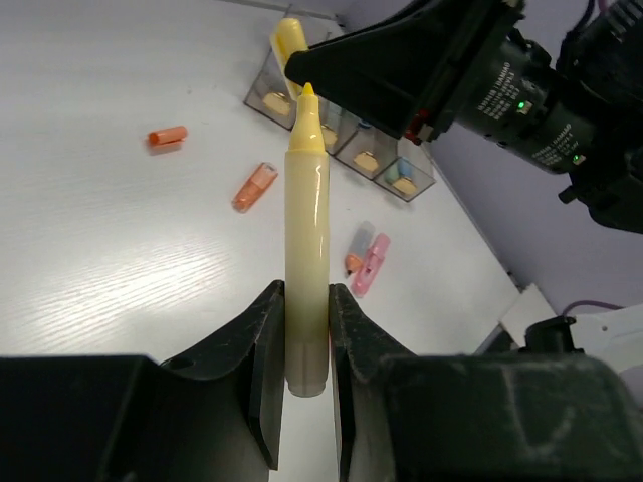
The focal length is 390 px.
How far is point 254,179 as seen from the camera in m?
0.482

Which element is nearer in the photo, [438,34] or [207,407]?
[207,407]

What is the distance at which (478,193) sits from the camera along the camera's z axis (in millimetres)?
808

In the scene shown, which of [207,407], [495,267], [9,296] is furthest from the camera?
[495,267]

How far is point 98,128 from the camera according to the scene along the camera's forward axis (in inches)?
16.00

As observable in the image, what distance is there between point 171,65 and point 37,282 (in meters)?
0.328

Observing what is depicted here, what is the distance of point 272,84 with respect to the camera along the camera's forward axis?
1.742 ft

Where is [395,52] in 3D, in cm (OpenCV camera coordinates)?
(3.9, -10.6, 21.4)

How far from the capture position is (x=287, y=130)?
0.578 metres

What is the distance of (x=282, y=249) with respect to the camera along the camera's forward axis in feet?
1.548

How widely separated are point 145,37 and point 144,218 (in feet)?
0.889

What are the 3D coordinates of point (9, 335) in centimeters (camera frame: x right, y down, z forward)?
(-23.3, 6.6, 28.8)

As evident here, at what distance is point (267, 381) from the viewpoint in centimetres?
6.5

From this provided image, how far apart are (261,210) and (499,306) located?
18.19 inches

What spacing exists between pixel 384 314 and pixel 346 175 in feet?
0.734

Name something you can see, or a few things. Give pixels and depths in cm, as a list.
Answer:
- orange stick (253, 186): 47.6 cm
- cap (288, 40): 22.3 cm
- orange stub (167, 135): 43.0 cm
- marker (306, 241): 12.5 cm

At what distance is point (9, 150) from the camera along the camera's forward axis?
0.347m

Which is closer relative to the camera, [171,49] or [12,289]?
[12,289]
